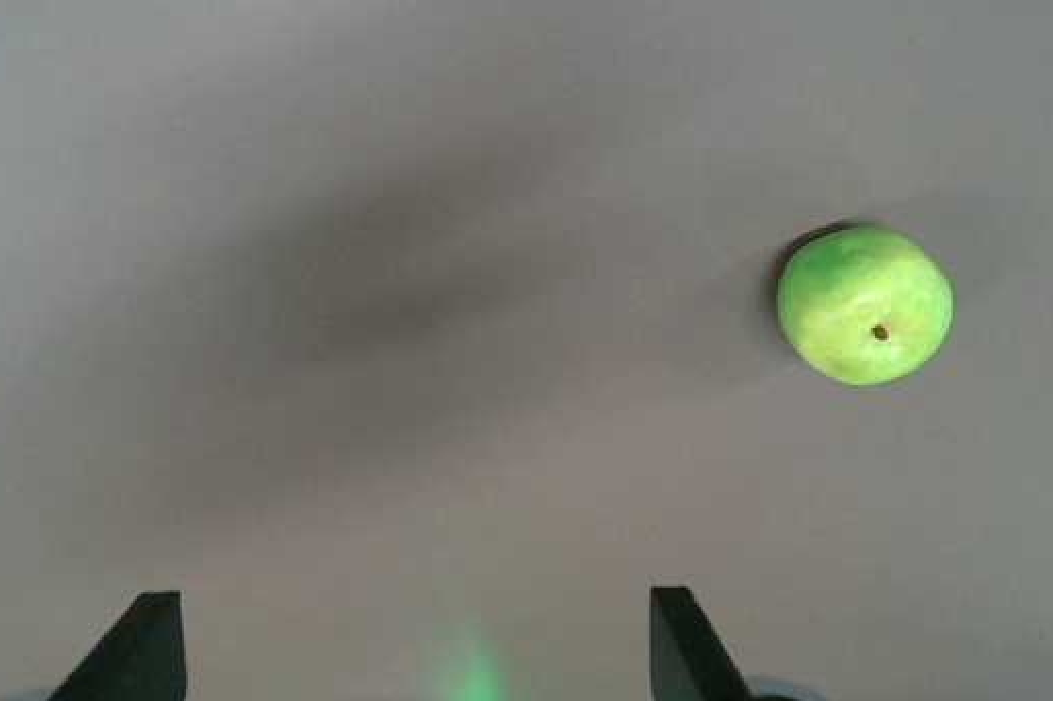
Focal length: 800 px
The real width of the green apple is roughly 83mm.
The distance from the camera to the green apple is 394mm.
